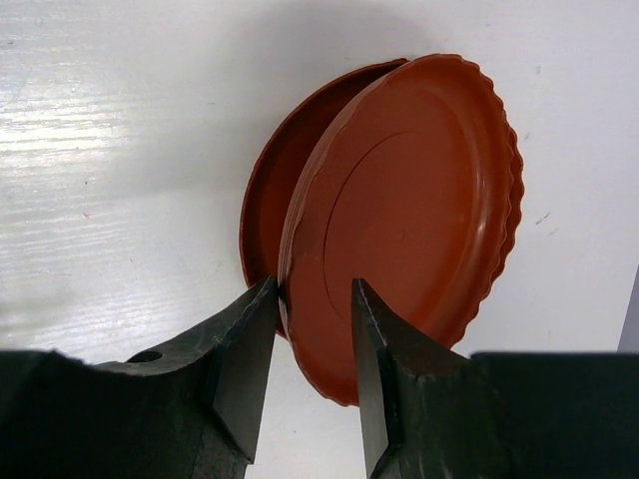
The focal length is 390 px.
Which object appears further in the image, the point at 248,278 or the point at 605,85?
the point at 605,85

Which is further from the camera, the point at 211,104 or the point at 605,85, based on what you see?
the point at 605,85

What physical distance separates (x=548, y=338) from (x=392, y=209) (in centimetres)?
21.1

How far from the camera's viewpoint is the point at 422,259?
0.240 meters

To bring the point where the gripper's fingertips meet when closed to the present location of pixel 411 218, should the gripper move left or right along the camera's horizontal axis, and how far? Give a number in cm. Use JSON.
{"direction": "right", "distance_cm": 5.4}

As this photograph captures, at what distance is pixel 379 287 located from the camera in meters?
0.231

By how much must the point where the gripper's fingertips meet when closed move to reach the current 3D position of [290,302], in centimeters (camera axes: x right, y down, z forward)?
(-1.0, 0.8, 1.2)

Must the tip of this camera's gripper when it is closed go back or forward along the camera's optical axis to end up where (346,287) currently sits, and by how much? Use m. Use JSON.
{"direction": "forward", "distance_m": 0.067}

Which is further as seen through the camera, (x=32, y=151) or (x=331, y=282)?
(x=331, y=282)

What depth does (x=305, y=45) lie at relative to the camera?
0.185 m

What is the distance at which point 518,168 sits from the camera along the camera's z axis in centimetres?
23.2

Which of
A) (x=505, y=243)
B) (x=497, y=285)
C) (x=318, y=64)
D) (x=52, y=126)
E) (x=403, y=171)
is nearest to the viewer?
(x=52, y=126)

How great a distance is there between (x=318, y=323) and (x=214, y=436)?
121 mm

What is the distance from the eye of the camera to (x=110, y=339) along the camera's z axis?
196mm

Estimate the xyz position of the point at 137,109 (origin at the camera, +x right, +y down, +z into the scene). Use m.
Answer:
(-0.083, -0.055, 0.168)

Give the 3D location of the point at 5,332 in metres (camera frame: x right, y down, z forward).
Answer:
(-0.148, 0.044, 0.178)

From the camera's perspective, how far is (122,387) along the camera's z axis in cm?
4.4

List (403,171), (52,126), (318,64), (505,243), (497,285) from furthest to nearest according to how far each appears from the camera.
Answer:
(497,285)
(505,243)
(403,171)
(318,64)
(52,126)

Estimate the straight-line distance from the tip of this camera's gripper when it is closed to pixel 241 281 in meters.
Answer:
0.075

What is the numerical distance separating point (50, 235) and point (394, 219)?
0.169m

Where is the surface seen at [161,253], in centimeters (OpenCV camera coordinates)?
(-8.2, 0.8, 19.2)

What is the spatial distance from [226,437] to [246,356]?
2.1 cm

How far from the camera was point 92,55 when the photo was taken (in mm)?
157

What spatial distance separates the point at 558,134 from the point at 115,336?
0.295 metres

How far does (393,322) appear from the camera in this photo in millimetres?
98

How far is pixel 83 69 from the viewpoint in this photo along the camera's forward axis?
6.18 inches

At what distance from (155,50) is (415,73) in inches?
4.67
